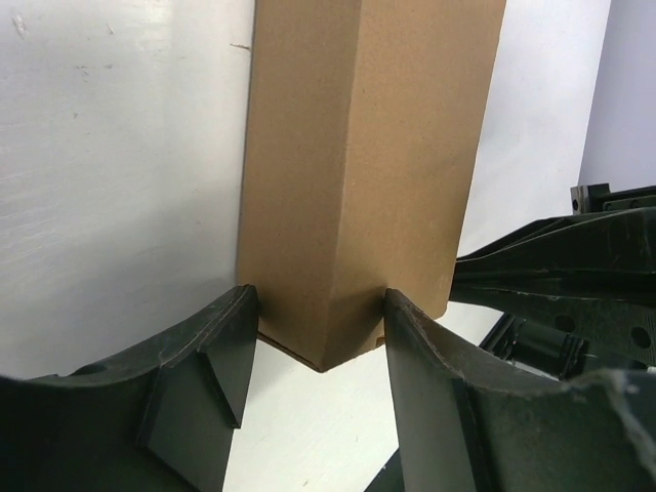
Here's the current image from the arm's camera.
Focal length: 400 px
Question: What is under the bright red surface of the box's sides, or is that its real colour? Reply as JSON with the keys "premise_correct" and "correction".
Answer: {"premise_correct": false, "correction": "The visible sides of the box are brown, not bright red."}

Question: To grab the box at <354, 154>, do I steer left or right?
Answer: Right.

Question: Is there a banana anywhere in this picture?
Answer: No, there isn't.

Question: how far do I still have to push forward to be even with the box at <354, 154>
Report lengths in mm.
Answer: 17 mm.

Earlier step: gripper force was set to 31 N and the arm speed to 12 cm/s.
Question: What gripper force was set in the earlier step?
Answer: The gripper force was set to 31 N.

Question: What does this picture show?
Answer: Black gripper fingers are at the end of a plain brown box on a scuffed white surface, with another dark mechanical part reaching in from the right.

